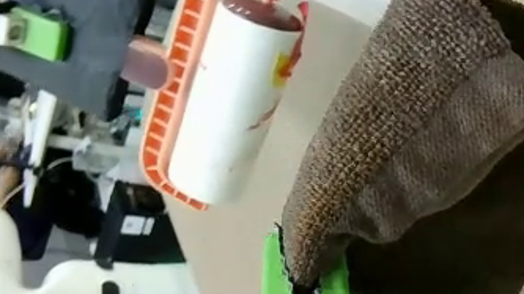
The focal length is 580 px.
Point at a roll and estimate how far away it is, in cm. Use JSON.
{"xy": [249, 54], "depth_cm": 27.4}
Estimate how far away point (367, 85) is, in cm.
11.9
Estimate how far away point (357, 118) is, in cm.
11.9
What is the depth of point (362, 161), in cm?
11.8
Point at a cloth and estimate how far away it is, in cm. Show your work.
Pixel: (438, 99)
Edge pixels: (283, 230), (497, 25)
Span in pixels = √((497 − 283)² + (230 − 25)²) = 296 px
Actual span ≈ 6.4 cm
Distance = focal length × actual span / span in pixels = 580 × 6.4 / 296 = 12.5 cm
